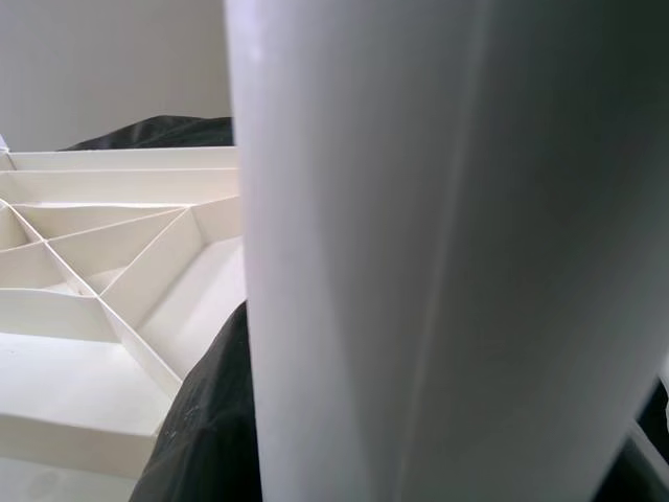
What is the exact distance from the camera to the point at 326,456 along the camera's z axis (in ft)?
0.211

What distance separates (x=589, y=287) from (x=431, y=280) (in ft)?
0.063

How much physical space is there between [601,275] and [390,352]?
1.08 inches

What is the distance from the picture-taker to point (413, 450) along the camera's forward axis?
6.1 centimetres

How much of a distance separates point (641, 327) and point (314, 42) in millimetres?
57

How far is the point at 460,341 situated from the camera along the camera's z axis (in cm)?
5.4

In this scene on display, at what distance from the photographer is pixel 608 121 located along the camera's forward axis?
0.146 feet

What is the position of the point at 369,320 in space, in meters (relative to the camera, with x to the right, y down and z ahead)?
(0.005, 0.010, 0.055)

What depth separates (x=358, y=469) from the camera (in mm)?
63

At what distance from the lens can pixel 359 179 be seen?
0.050m

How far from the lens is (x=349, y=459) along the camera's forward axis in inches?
2.49

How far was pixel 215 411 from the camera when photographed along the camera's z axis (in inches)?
2.57

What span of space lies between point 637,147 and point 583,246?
0.039ft

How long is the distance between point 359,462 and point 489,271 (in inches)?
1.39

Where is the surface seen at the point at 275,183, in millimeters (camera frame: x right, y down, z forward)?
(-8, -9, 58)

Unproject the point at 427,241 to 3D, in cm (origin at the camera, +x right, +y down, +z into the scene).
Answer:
(1.1, -0.1, 5.0)

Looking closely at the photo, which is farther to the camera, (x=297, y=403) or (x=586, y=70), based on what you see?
(x=297, y=403)

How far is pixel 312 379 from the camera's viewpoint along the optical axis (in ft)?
0.201

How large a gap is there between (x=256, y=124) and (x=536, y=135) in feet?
0.116
